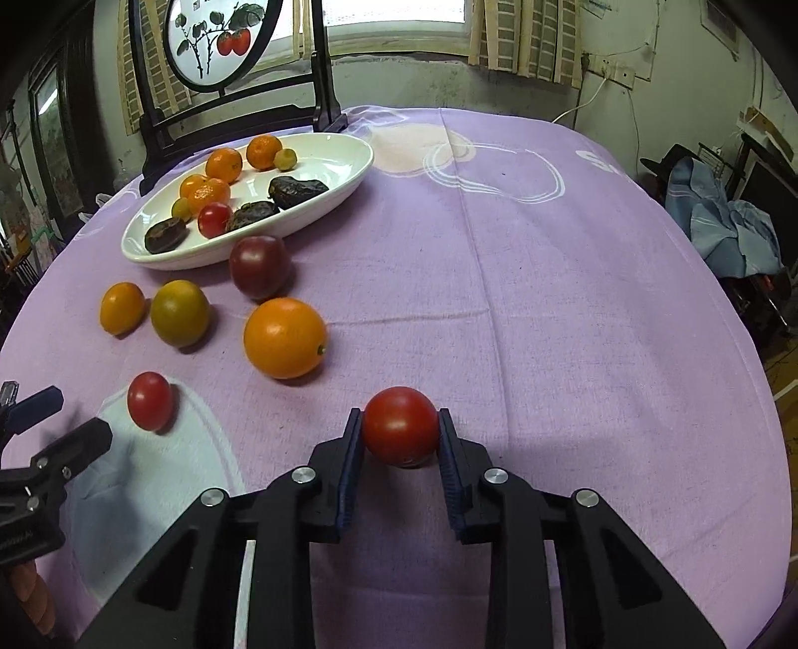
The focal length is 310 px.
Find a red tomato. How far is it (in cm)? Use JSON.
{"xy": [399, 425], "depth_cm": 10.3}
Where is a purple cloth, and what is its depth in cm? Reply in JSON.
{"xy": [548, 299], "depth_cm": 16.6}
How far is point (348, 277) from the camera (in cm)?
18.3
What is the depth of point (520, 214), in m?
0.216
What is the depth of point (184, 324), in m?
0.135
